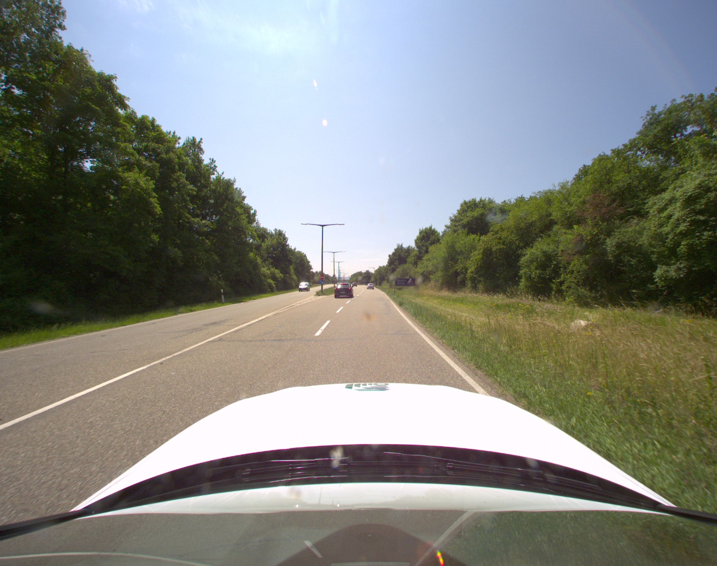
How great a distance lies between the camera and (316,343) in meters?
6.80

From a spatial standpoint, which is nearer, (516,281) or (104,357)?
(104,357)

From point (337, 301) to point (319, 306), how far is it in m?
4.32

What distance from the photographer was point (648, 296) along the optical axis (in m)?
13.7

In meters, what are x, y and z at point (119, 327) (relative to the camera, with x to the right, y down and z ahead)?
(-9.56, 1.79, 10.51)

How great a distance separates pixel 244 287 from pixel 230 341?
34254mm

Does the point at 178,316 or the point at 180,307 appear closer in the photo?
the point at 178,316

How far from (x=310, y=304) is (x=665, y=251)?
19237 mm

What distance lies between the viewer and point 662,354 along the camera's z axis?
3644 millimetres

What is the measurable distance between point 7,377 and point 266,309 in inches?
460

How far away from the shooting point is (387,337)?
7.41m

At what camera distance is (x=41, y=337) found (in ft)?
27.7

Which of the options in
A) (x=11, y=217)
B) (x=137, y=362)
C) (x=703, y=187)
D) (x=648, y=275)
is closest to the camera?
(x=137, y=362)

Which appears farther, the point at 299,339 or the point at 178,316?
the point at 178,316

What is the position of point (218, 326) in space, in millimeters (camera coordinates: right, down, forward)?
(-5348, 1652, 9865)

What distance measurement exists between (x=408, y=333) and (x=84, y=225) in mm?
17551

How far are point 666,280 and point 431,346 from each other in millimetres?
13455

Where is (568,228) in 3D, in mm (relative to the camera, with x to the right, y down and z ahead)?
(15483, -3973, 20307)

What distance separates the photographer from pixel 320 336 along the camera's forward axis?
773 cm

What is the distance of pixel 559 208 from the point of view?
20104 mm

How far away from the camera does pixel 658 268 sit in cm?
1242

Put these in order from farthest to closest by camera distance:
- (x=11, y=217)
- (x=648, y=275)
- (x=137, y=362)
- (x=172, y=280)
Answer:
(x=172, y=280) → (x=11, y=217) → (x=648, y=275) → (x=137, y=362)

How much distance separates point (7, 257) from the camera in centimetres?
1091
